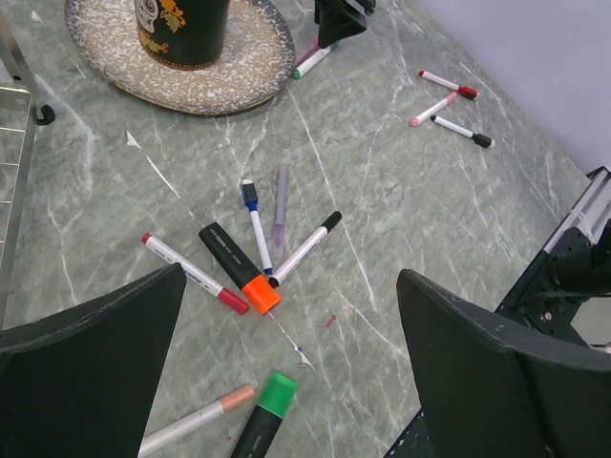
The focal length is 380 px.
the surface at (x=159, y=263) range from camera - 14 inches
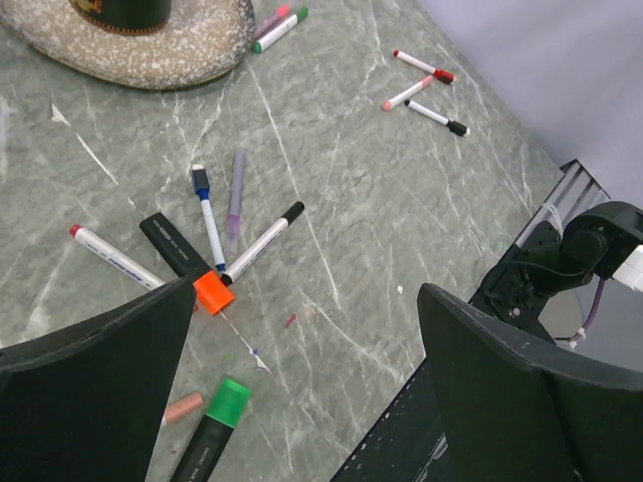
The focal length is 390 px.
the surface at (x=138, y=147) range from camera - 15 inches
